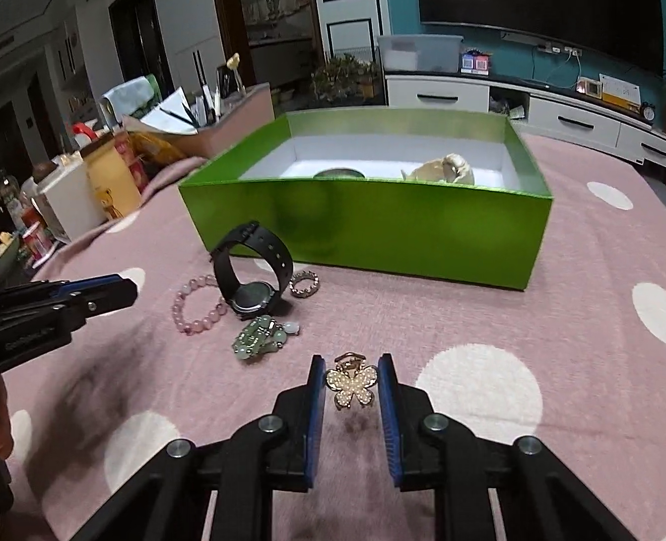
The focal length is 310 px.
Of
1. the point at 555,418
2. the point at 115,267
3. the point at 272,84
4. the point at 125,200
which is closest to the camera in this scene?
the point at 555,418

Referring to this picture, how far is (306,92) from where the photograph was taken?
335.9cm

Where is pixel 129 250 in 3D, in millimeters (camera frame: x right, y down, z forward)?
(-254, -28, 326)

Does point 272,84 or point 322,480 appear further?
point 272,84

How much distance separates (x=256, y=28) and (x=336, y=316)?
13.771ft

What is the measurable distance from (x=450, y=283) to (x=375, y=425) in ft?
0.368

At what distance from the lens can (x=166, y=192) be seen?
43.8 centimetres

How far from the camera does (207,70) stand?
224.0 centimetres

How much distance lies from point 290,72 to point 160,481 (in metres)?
3.907

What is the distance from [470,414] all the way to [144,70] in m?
4.353

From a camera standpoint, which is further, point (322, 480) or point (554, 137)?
point (554, 137)

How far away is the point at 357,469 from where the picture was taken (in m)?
0.125

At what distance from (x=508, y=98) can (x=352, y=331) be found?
189.5 centimetres

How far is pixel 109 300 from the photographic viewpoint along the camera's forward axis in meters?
0.157

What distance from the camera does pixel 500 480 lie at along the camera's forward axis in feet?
0.189

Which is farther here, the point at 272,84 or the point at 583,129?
the point at 272,84

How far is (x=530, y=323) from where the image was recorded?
0.548 ft

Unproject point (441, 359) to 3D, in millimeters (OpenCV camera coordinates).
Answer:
(61, 50, 163)

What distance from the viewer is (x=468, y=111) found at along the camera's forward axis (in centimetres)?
28.9

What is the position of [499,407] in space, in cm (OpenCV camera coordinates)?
(8.6, 7.1, 13.3)

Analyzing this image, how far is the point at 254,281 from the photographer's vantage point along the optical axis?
241 mm

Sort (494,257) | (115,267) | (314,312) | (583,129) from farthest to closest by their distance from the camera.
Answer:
(583,129) > (115,267) > (314,312) > (494,257)

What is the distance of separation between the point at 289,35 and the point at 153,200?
13.472ft
